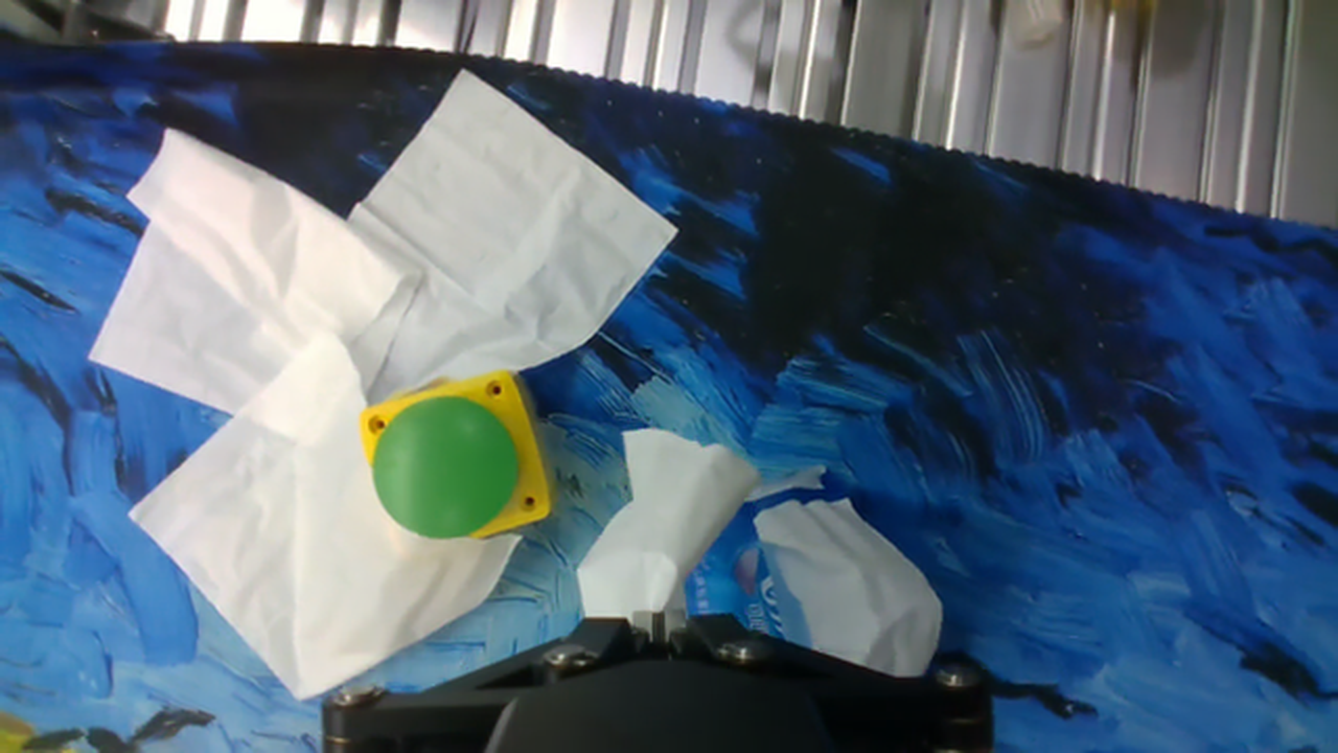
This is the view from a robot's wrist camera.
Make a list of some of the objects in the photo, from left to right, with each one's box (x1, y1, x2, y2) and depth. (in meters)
green push button: [372, 397, 518, 538], 0.388 m
blue tissue packet: [686, 489, 830, 646], 0.420 m

